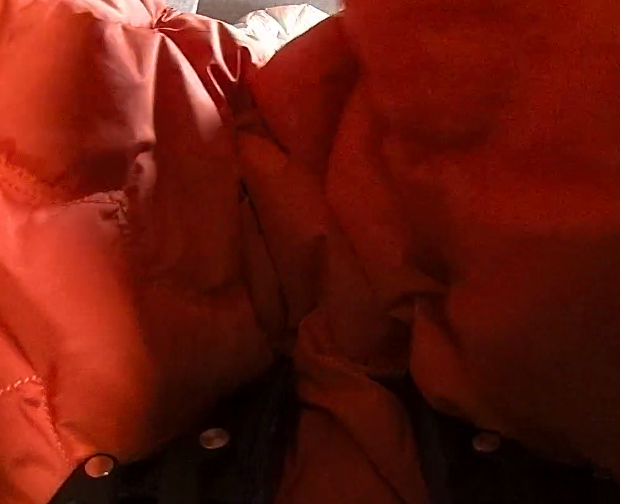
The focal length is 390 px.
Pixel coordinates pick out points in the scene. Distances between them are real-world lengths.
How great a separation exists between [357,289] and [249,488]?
0.170 feet

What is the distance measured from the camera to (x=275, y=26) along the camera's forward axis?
678mm

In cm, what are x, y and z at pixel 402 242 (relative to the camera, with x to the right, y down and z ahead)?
(2.0, -0.2, 8.2)

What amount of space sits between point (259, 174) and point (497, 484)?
0.093m

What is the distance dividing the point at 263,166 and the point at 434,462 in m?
0.084

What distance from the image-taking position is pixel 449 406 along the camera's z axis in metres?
0.077

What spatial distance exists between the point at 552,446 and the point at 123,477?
0.090m

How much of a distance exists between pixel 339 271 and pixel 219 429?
47mm

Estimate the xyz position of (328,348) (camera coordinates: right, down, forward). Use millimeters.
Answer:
(4, 25, 97)

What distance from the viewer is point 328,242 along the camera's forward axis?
3.79 inches

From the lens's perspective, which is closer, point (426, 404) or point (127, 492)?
point (127, 492)

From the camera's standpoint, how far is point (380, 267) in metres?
0.085

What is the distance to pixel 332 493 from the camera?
7.7 cm

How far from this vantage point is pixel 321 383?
94 mm

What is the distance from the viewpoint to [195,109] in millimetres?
99

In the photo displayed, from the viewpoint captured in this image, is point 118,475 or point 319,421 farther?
point 319,421

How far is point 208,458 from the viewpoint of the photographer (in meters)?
0.069

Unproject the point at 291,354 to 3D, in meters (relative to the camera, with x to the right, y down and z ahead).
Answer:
(-0.005, 0.027, 0.102)

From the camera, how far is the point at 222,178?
10.1 cm

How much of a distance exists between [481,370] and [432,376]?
12 millimetres

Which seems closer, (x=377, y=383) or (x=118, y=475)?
(x=118, y=475)
